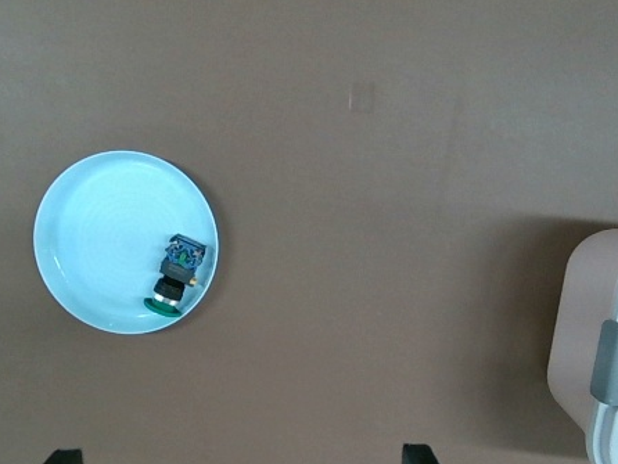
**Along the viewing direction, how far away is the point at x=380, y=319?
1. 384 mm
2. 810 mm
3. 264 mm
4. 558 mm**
4

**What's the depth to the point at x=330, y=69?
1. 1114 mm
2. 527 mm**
2

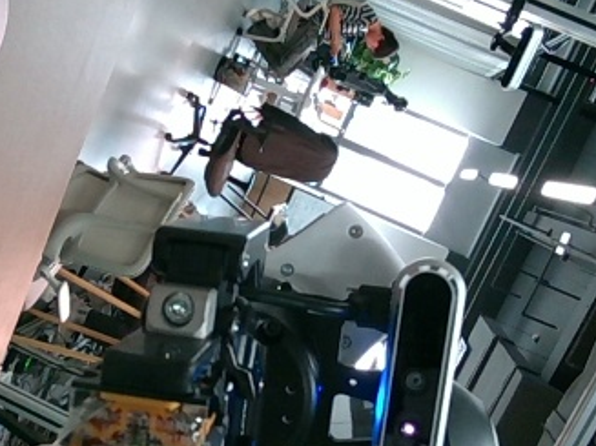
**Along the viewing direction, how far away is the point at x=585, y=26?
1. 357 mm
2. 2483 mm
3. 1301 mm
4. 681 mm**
3

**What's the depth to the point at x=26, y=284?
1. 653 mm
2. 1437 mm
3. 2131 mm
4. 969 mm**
2

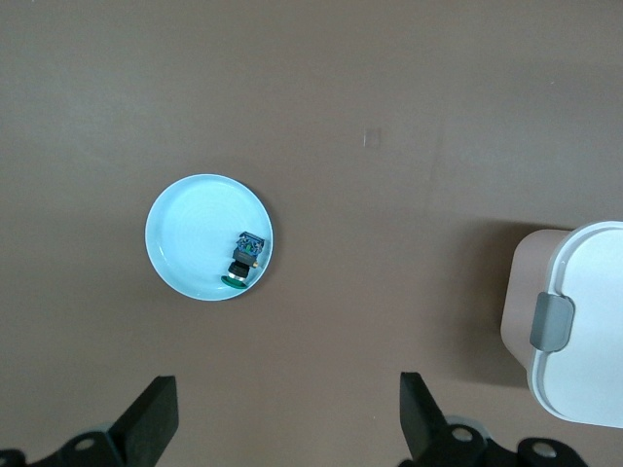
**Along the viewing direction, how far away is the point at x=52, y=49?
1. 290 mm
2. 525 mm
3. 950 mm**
2

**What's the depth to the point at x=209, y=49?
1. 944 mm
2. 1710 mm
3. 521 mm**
3

